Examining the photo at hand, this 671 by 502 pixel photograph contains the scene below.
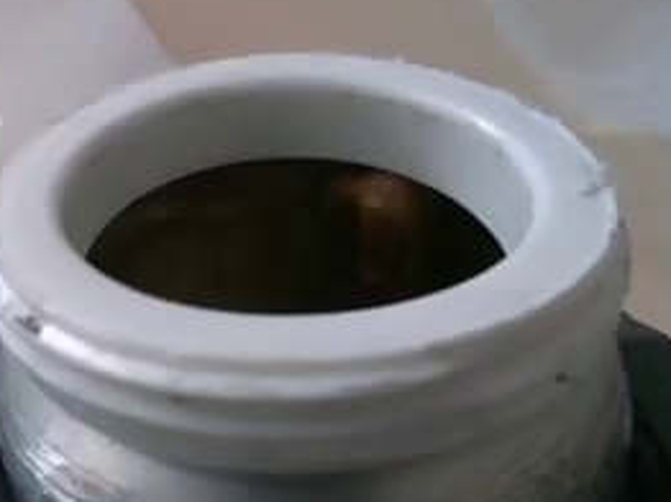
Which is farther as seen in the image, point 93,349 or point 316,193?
point 316,193

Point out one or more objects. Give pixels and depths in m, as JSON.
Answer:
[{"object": "jar", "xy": [308, 405], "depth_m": 0.056}]

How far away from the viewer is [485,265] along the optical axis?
0.076 m

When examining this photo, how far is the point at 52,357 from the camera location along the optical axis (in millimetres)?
59

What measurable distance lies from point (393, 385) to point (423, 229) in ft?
0.073

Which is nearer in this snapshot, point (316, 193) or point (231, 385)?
point (231, 385)

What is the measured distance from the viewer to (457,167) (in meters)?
0.074

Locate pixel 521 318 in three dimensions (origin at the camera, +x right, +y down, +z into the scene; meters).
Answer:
(0.010, 0.004, 0.060)

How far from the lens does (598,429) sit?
0.067m

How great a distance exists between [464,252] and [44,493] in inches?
1.36

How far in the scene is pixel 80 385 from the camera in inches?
2.30

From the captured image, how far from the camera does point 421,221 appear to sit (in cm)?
7.7

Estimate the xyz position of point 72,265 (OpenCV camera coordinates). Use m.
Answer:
(-0.017, 0.001, 0.062)

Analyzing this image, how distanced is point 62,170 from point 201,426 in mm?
23

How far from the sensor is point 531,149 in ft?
0.235

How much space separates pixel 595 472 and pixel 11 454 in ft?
0.126

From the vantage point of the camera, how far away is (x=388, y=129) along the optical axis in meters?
0.075
